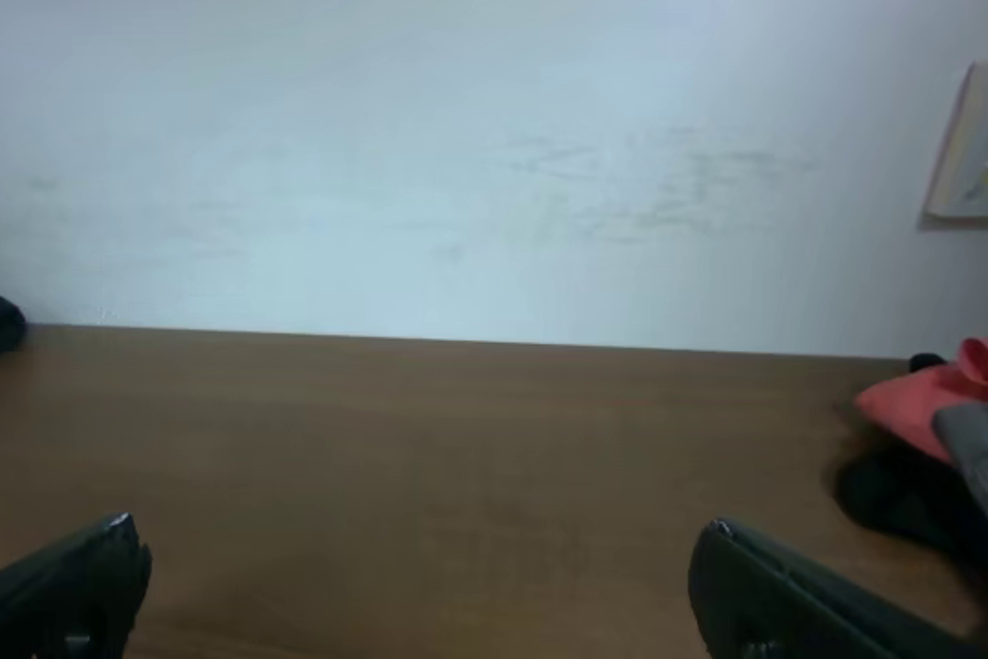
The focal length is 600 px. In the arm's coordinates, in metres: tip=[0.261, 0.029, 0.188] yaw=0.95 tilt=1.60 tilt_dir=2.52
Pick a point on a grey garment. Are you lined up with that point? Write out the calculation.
Grey garment: at (968, 423)
Spot straight below the gripper: below the picture
Offset right in the picture: about 0.325 m
Offset up in the picture: about 0.230 m
Picture right, in the arm's axes = (cos(yaw), sin(yaw)) = (cos(0.95), sin(0.95)) = (0.582, 0.813)
Picture up, in the arm's axes = (-sin(yaw), cos(yaw)) = (-0.813, 0.582)
Move = offset right * picture right + offset up * picture up = 0.325 * (0.582, 0.813) + 0.230 * (-0.813, 0.582) = (0.002, 0.398) m
Target = tip + move = (0.261, 0.029) + (0.002, 0.398) = (0.263, 0.427) m
Length of the move = sqrt(0.002^2 + 0.398^2) = 0.398 m
Lined up (within 0.02 m)? 0.398 >= 0.02, so no
